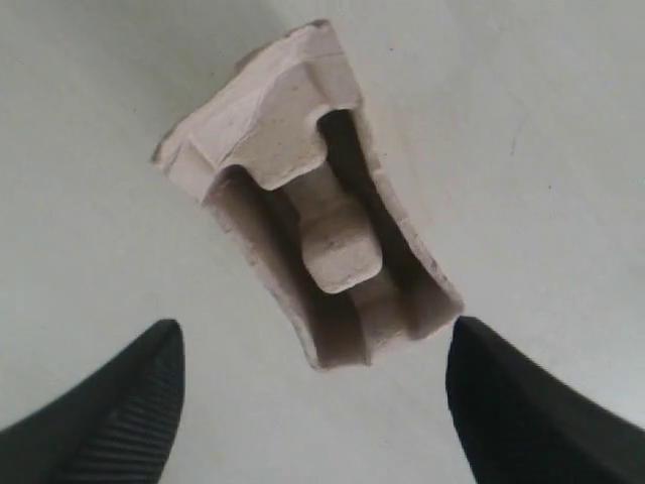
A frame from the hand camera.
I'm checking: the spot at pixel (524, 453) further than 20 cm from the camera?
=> nope
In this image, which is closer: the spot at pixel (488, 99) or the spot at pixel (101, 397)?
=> the spot at pixel (101, 397)
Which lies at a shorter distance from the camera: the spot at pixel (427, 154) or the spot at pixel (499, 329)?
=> the spot at pixel (427, 154)
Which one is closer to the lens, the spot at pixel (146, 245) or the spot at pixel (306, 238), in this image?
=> the spot at pixel (306, 238)
